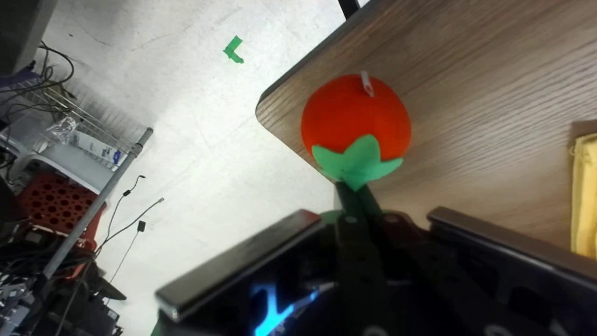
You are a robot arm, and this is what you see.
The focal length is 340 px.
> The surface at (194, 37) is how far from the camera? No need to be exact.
Roughly 1.1 m.
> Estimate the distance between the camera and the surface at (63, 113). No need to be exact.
It's about 1.3 m away.
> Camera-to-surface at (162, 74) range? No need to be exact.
It's roughly 1.2 m from the lens.
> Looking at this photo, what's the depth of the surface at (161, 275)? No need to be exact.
It's roughly 2.5 m from the lens.
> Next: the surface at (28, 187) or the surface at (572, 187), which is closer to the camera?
The surface at (572, 187), it seems.
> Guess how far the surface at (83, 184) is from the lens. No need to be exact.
Looks like 1.3 m.
